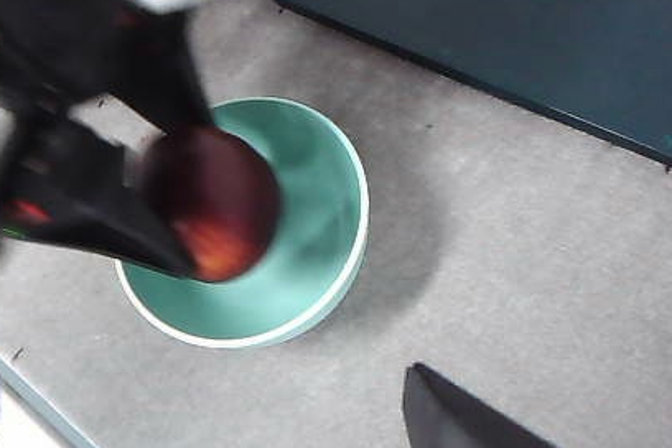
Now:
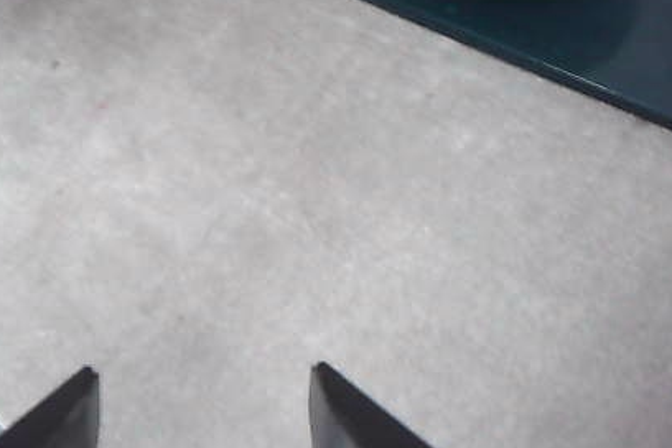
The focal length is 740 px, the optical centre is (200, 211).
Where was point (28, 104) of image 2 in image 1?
hidden
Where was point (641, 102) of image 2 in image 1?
[608, 129]
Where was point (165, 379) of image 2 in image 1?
[206, 373]
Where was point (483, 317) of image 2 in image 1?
[478, 313]
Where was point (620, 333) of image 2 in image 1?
[594, 323]
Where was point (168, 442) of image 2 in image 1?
[211, 426]
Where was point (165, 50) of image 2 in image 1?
hidden
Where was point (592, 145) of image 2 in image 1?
[568, 166]
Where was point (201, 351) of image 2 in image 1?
[237, 348]
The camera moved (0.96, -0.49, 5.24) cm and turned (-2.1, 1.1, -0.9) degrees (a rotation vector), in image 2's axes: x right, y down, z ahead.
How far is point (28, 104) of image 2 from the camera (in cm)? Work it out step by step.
Same point in image 1: hidden, so can't triangulate
Depth ≈ 39.6 cm
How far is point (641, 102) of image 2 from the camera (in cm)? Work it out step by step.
Same point in image 1: (608, 129)
Lens distortion: small
With the camera's turn undone = (608, 129) rotated by (2.1, -1.1, 0.9) degrees = (593, 109)
Shift in x = 593 - 641 = -48 px
Pixels from centre = 593 - 200 = 393 px
Depth = (focal length × move right - pixels from centre × move ahead) / shift = (740 × 0.96 - 393 × 5.24) / (-48) = (710.4 - 2059.32) / (-48) = -1348.92 / (-48) = 28.1 cm
